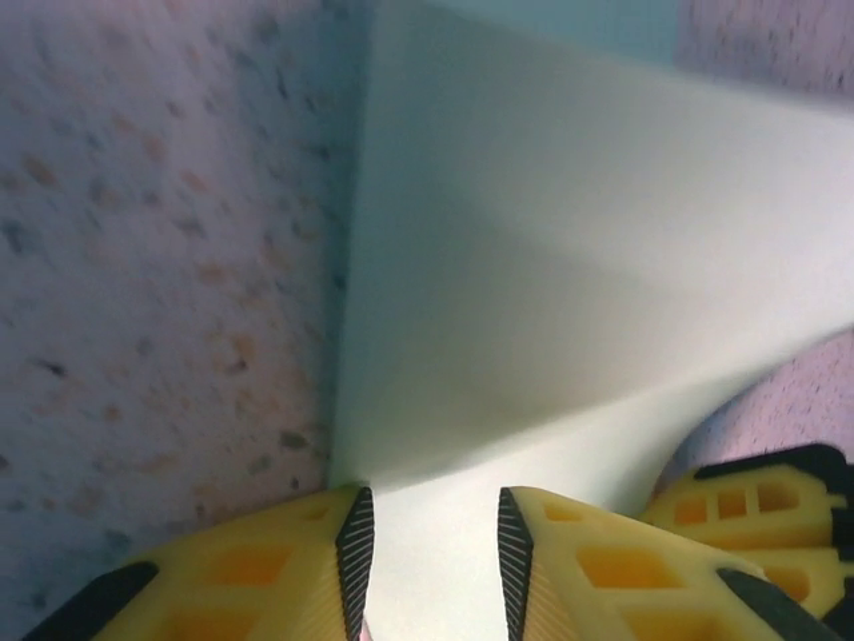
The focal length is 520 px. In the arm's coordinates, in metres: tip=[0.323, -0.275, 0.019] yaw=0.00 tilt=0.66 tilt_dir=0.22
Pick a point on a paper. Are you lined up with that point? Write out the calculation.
Paper: pixel (597, 237)
Spot straight below the gripper: (408, 487)
Gap right in the image ~ 0.049 m
Gap up in the image ~ 0.043 m
Image right, in the arm's axes = (cos(yaw), sin(yaw)) = (cos(0.00), sin(0.00)) = (1.000, 0.000)
Image up, in the arm's axes = (-sin(yaw), cos(yaw)) = (0.000, 1.000)
Move = gap right * image right + gap up * image up = 0.049 * (1.000, 0.000) + 0.043 * (0.000, 1.000) = (0.049, 0.043) m
Target = tip + move = (0.323, -0.275) + (0.049, 0.043) = (0.372, -0.232) m
Distance to move = sqrt(0.049**2 + 0.043**2) = 0.065 m
Lined up (within 0.02 m)? 0.065 >= 0.02, so no
